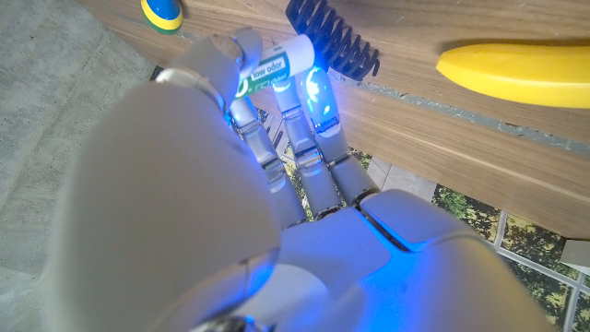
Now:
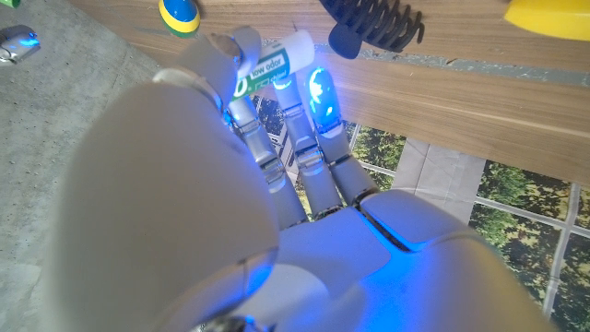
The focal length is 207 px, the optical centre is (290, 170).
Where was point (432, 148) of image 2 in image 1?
[393, 168]
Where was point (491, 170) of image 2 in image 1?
[440, 193]
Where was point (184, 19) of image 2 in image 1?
[166, 17]
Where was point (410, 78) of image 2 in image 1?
[372, 104]
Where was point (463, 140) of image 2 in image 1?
[417, 164]
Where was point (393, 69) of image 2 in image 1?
[358, 94]
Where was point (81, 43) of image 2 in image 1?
[51, 19]
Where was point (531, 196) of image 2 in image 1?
[469, 219]
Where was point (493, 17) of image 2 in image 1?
[431, 64]
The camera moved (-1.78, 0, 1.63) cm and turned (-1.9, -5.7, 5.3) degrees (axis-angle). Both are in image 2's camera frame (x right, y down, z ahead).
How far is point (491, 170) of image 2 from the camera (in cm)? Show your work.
Same point in image 1: (440, 193)
Lens distortion: small
Without the rotation = (440, 193) rotated by (1.9, 5.7, -5.3) degrees = (475, 172)
Shift in x = 475 − 491 = -16 px
Pixels from centre = 475 − 290 = 185 px
Depth = (focal length × move right − pixels from centre × move ahead) ÷ shift = (207 × (-1.78) − 185 × 1.63) ÷ (-16) = (-368.46 − 301.55) ÷ (-16) = -670.01 ÷ (-16) = 41.9 cm
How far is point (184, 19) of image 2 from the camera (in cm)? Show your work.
Same point in image 1: (166, 17)
Lens distortion: small, but non-square pixels can throw off triangulation
Depth by eye ≈ 31.2 cm
